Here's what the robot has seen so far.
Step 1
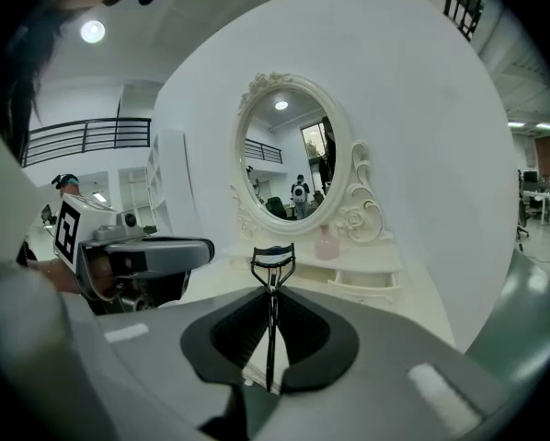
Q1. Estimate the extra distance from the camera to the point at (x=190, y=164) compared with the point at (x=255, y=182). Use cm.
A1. 43.1

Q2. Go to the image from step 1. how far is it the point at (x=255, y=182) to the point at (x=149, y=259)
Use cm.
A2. 61.4

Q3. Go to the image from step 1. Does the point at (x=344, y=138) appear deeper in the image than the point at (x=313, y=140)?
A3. no

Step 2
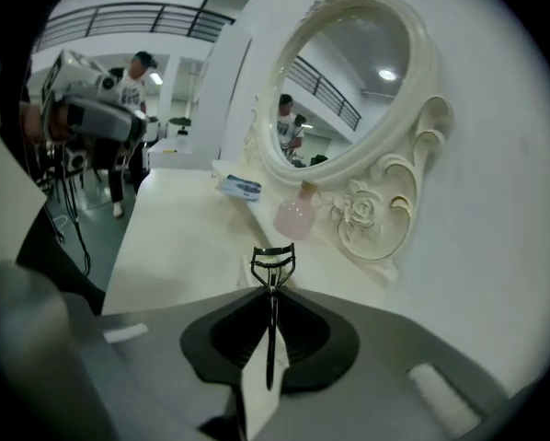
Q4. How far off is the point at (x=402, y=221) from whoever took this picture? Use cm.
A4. 17.1

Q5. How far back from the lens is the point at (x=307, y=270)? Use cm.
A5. 20.7

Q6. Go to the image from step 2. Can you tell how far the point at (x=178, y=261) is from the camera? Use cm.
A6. 23.5

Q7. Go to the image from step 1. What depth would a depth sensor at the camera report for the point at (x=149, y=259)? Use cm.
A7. 9.3

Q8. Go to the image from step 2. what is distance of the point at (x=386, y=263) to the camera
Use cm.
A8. 19.7

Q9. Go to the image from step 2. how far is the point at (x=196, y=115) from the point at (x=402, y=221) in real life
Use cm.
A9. 139.4

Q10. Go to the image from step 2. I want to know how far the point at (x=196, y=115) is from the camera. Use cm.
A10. 87.9

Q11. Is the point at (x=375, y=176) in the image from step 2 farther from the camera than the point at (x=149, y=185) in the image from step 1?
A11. no

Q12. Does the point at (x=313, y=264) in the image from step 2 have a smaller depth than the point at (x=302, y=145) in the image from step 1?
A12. yes

